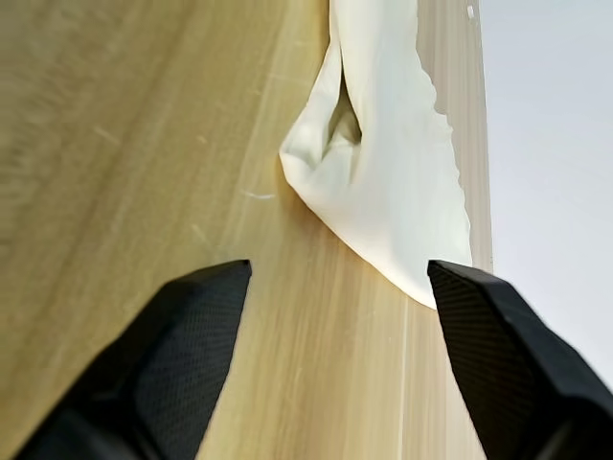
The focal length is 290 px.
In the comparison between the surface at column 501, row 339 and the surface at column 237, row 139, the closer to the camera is the surface at column 501, row 339.
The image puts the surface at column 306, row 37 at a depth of 6.9 inches.
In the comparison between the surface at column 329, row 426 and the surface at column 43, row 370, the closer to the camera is the surface at column 43, row 370.
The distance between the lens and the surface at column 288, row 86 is 6.1 inches.
